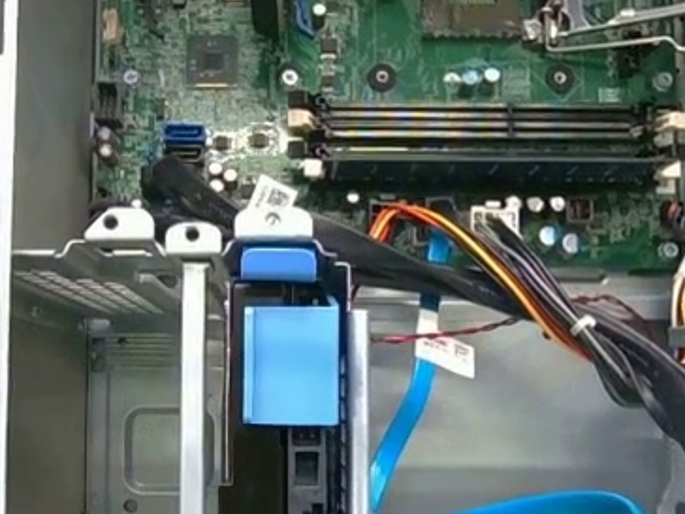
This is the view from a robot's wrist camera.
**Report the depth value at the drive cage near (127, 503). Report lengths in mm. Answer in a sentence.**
The drive cage near (127, 503) has a depth from the camera of 299mm.

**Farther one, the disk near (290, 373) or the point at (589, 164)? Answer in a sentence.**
Of the two, the disk near (290, 373) and the point at (589, 164), the farther is the point at (589, 164).

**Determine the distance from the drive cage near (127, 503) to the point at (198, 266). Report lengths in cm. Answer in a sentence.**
The distance from the drive cage near (127, 503) to the point at (198, 266) is 17.6cm.

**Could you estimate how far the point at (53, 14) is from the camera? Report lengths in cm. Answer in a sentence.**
From the lens, the point at (53, 14) is about 24.6cm away.

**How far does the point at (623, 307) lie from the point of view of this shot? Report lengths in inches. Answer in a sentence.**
From the lens, the point at (623, 307) is about 12.5in away.

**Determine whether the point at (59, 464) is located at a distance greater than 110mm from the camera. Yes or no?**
Yes

